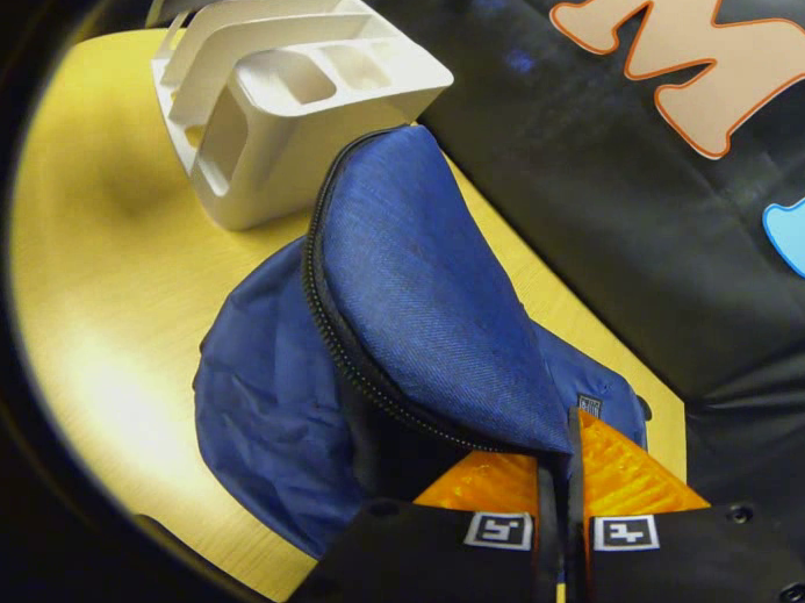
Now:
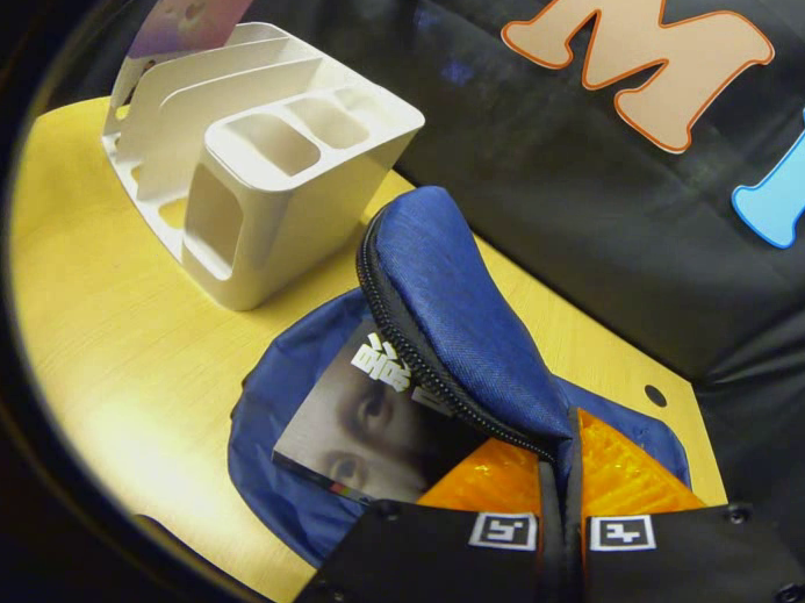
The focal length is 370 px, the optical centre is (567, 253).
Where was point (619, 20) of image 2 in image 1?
[671, 14]
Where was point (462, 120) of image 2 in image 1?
[501, 94]
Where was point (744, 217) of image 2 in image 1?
[772, 239]
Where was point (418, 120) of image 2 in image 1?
[446, 79]
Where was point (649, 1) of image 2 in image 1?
[704, 0]
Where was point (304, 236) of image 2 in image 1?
[306, 172]
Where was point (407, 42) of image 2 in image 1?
[460, 13]
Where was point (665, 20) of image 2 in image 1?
[718, 20]
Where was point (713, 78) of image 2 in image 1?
[762, 86]
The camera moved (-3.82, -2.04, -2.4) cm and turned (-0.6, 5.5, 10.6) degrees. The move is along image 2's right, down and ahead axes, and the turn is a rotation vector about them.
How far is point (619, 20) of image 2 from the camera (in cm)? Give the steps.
Same point in image 1: (671, 14)
Lens distortion: too large to triangulate
Depth by eye ≈ 45.6 cm
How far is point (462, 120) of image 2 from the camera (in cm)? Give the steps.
Same point in image 1: (501, 94)
Lens distortion: too large to triangulate
Depth by eye ≈ 57.6 cm
